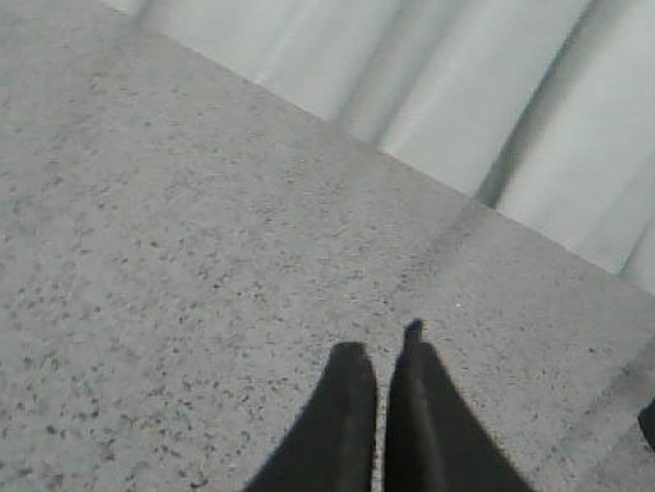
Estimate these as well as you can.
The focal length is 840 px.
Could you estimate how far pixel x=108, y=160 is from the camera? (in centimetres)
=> About 39.6 centimetres.
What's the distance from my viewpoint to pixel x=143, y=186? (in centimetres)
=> 39.4 centimetres from the camera.
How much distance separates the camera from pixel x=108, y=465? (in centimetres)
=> Maybe 25.3 centimetres.
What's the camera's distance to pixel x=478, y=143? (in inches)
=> I'd estimate 25.4 inches.
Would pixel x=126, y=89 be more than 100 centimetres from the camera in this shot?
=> nope
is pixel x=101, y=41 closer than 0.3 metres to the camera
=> nope
